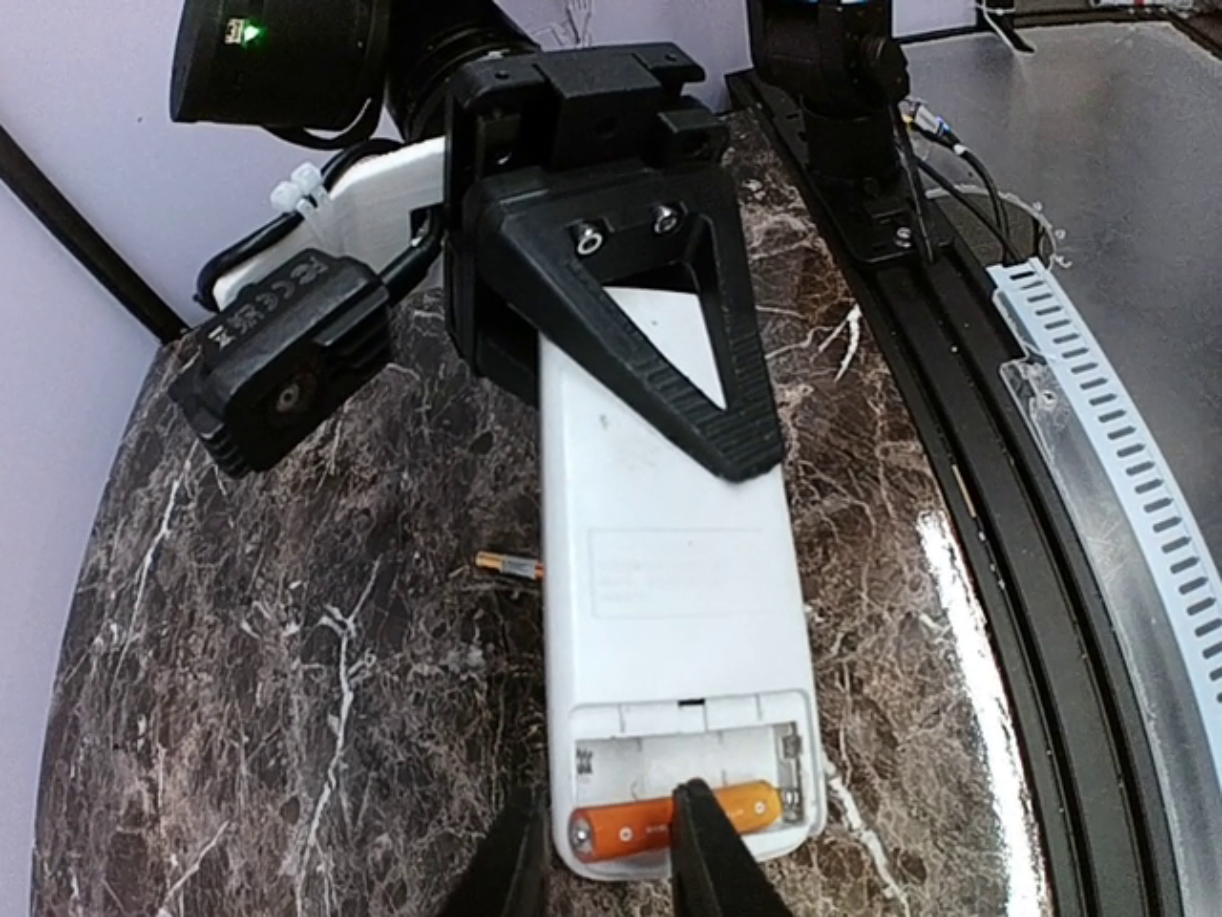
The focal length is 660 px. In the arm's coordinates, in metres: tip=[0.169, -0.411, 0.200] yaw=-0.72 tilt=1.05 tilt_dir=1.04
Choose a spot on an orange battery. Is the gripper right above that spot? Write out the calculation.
Orange battery: at (604, 831)
Spot straight below the gripper: (634, 812)
Error right in the image ≈ -0.005 m
Error up in the image ≈ -0.004 m
Image right, in the arm's axes = (cos(yaw), sin(yaw)) = (cos(-0.72), sin(-0.72)) = (0.752, -0.659)
Image up, in the arm's axes = (-sin(yaw), cos(yaw)) = (0.659, 0.752)
Move = error right * image right + error up * image up = -0.005 * (0.752, -0.659) + (-0.004) * (0.659, 0.752) = (-0.006, 0.000) m
New position = tip + move = (0.169, -0.411) + (-0.006, 0.000) = (0.163, -0.411) m
Distance to move = sqrt((-0.006)^2 + 0.000^2) = 0.006 m
Lined up (within 0.02 m)? 0.006 < 0.02, so yes
